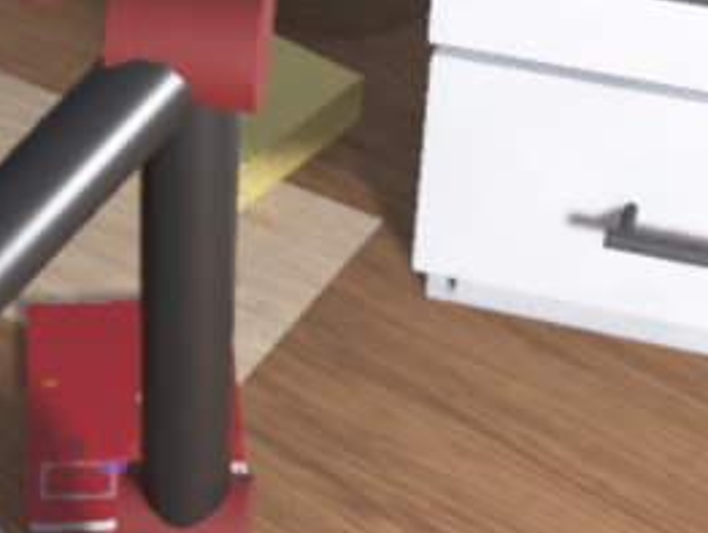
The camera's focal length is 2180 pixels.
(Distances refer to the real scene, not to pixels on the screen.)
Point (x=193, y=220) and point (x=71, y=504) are 0.39 m apart.
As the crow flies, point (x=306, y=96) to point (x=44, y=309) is 0.28 m.
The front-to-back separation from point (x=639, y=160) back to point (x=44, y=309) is 0.30 m.
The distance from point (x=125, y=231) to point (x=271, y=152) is 0.12 m.
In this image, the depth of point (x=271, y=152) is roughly 1.59 m.
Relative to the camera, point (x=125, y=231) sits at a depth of 1.56 m.
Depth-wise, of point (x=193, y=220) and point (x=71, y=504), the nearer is point (x=193, y=220).
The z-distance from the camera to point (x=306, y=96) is 1.63 m.
